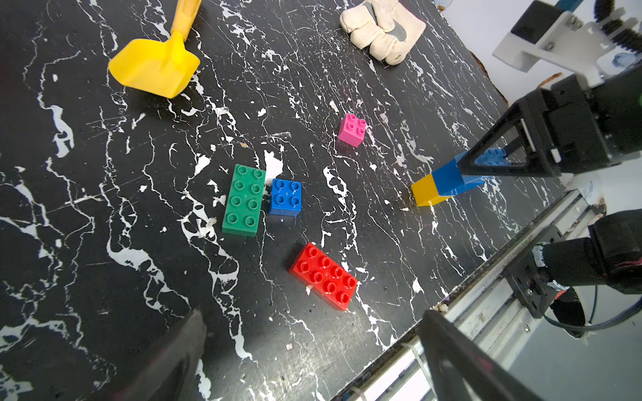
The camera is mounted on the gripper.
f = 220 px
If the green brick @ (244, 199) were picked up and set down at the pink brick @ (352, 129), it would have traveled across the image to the right.
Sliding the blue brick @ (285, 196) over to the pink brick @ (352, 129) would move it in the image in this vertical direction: up.
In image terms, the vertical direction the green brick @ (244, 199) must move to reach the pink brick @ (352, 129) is up.
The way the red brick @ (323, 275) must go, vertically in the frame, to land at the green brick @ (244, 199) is up.
